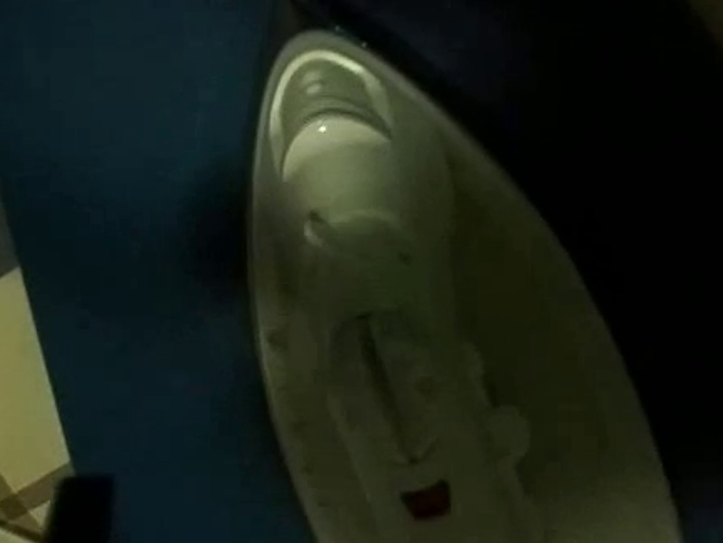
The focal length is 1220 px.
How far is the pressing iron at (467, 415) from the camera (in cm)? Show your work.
True span ≈ 10.6 cm
Opposite edges: (294, 485), (618, 355)
Apparent span = √((618 − 294)² + (485 − 355)²) = 349 px
Depth = focal length × true span ÷ apparent span = 1220 × 10.6 ÷ 349 = 37.1 cm
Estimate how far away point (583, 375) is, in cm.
36.3
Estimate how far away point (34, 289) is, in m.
0.432
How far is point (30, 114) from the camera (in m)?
0.411
